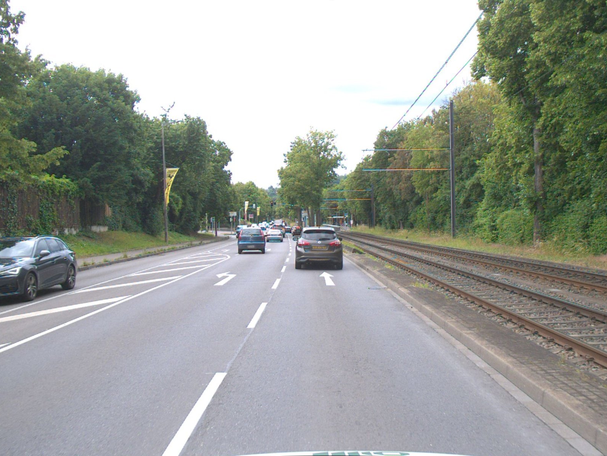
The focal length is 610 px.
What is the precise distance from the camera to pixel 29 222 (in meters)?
33.4

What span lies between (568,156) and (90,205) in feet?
111

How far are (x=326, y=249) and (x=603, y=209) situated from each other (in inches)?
507

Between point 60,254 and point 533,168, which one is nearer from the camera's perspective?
point 60,254

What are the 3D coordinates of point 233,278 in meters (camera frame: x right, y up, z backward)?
(-2.11, -1.45, -18.55)

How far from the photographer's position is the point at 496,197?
44.0 metres

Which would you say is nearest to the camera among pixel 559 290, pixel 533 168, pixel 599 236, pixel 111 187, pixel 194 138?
pixel 559 290

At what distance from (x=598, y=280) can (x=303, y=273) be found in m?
9.28

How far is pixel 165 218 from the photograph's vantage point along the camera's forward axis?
231ft

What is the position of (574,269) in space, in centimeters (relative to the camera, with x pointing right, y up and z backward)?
(907, -131, -2014)

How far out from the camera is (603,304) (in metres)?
12.2

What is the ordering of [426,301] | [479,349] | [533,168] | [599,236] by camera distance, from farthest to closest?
[533,168]
[599,236]
[426,301]
[479,349]

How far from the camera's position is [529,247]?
103 ft

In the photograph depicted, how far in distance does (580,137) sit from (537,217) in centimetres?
841

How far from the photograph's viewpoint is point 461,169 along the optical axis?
2063 inches

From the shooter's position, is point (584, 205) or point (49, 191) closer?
point (584, 205)

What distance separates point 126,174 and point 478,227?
25893mm

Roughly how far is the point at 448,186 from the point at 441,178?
1585 mm

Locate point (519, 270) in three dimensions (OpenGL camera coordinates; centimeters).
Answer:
(756, -142, -2118)

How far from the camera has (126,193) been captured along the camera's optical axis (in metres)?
46.5

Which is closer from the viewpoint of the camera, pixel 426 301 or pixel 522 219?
pixel 426 301

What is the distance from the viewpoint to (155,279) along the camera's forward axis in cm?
1939

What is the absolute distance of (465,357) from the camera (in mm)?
7257
